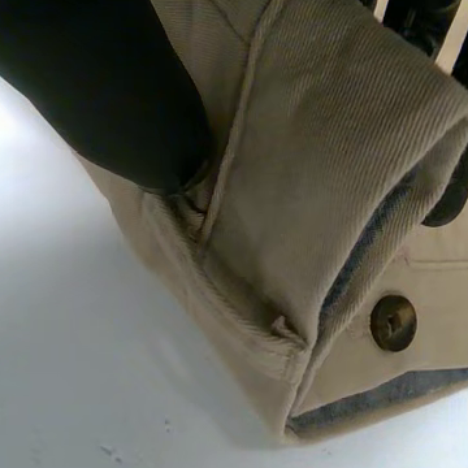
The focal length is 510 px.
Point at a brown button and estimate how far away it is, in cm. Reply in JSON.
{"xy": [393, 325], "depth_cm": 17.4}
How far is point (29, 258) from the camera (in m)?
0.154
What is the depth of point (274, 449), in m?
0.162
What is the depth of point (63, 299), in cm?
15.4
